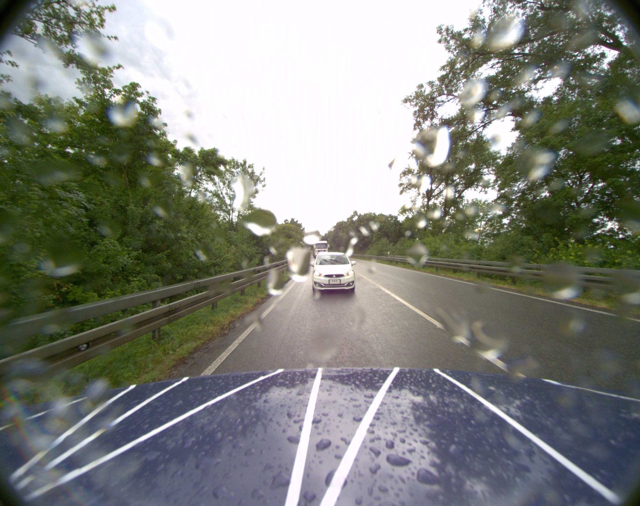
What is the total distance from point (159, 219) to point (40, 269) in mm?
4409

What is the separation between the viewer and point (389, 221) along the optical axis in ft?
128

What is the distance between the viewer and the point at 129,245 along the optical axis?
6251mm

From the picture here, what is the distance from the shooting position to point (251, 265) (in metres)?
12.8

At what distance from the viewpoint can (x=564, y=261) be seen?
8.43 meters

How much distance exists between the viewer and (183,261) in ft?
24.3

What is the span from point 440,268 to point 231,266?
39.2 ft

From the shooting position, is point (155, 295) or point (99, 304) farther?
point (155, 295)

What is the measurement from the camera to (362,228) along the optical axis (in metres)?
49.7

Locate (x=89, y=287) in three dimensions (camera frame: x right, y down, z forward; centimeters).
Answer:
(-488, 68, 473)

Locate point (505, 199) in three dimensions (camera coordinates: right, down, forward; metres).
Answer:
(9.30, -2.82, 11.37)

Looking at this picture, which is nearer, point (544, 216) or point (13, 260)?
point (13, 260)

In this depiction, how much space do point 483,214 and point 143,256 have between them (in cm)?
4523

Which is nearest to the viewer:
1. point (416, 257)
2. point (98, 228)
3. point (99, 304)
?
point (99, 304)

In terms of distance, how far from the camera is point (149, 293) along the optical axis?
5884 millimetres

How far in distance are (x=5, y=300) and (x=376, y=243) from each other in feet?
132

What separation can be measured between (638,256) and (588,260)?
52.4 inches

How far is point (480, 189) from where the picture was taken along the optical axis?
35.7 metres

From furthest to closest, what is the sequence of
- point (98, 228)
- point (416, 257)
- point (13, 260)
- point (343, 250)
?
point (343, 250) → point (416, 257) → point (98, 228) → point (13, 260)

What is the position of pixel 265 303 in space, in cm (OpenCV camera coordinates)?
(-184, 157, 738)

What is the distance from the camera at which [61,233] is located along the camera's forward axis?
183 inches

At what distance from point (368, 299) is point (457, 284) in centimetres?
481

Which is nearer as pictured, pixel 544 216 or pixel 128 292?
pixel 128 292
